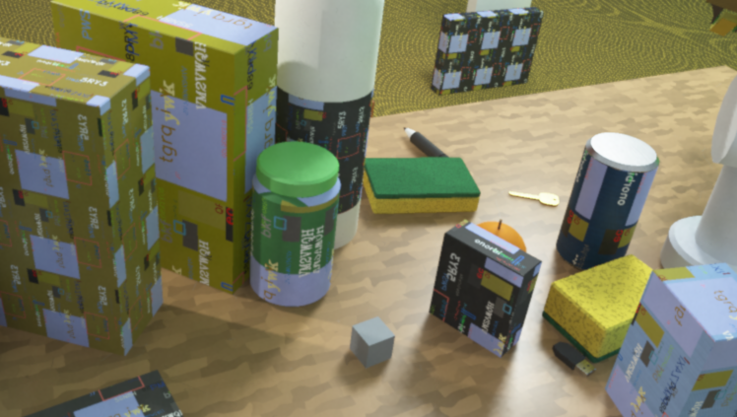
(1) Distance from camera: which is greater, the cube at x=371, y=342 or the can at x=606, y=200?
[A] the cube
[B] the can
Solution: [B]
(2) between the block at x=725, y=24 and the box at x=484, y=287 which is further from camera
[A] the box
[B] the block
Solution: [B]
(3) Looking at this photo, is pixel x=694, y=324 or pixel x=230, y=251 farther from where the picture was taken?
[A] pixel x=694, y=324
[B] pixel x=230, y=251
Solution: [B]
